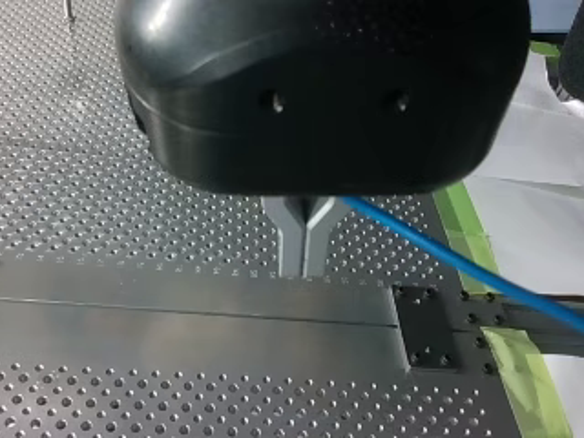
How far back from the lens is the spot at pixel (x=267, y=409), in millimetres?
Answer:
481 millimetres
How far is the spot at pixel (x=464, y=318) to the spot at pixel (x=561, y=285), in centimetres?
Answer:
14.2 centimetres
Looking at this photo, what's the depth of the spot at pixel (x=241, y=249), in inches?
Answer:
24.0 inches
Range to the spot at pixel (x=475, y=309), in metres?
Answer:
0.608 metres
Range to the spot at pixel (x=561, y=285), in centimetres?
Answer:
65.5 centimetres
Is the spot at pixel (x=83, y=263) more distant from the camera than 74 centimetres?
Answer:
no
